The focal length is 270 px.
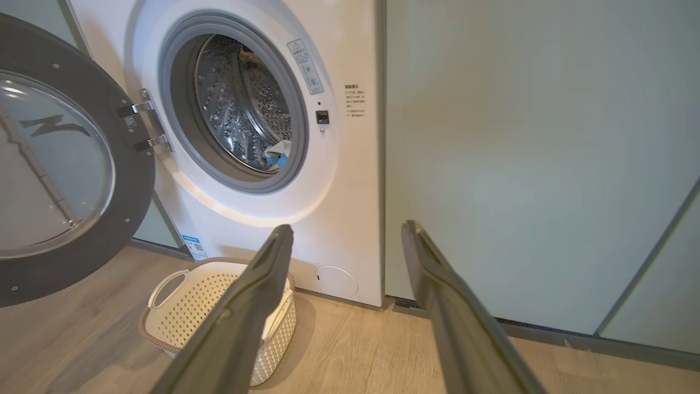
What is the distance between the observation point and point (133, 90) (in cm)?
53.8

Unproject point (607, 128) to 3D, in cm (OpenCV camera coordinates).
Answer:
(32.4, -8.5, 31.3)

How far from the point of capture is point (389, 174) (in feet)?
1.451

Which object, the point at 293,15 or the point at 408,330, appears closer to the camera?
the point at 293,15

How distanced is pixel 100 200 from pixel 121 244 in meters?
0.109

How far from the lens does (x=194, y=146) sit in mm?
587

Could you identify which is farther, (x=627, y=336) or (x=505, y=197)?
(x=627, y=336)

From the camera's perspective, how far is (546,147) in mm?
347

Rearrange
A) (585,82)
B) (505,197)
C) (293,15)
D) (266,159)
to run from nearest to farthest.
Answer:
1. (585,82)
2. (293,15)
3. (505,197)
4. (266,159)

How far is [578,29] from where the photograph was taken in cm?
27.2

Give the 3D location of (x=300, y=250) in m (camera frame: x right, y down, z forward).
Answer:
(-0.107, 0.126, 0.625)

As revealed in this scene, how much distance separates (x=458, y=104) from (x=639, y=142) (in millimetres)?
226

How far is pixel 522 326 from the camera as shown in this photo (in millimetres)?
544

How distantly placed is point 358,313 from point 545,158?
1.725 feet

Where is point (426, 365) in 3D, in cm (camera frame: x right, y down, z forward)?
(17.0, 35.4, 55.1)

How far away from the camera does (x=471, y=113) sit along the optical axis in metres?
0.354

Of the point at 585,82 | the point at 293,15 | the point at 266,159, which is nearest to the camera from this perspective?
the point at 585,82

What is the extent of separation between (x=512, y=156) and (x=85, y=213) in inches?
29.11

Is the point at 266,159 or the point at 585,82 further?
the point at 266,159

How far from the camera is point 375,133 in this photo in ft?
1.343

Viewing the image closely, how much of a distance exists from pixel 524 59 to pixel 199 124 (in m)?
0.624

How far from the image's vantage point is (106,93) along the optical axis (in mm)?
478

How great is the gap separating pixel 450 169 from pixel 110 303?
1012mm
